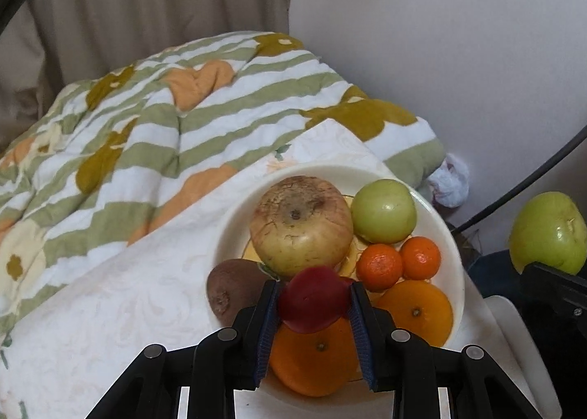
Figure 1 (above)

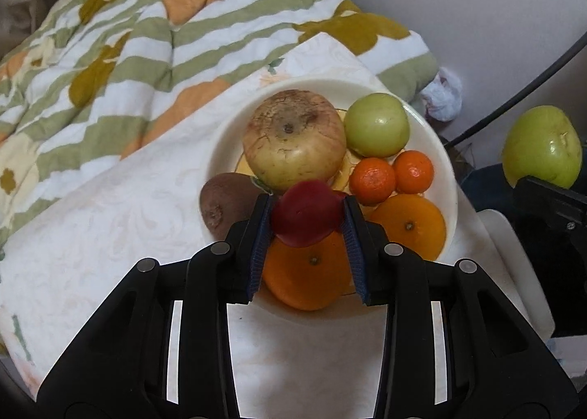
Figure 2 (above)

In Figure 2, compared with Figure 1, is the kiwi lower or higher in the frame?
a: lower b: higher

b

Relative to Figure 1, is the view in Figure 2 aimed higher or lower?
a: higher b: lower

b

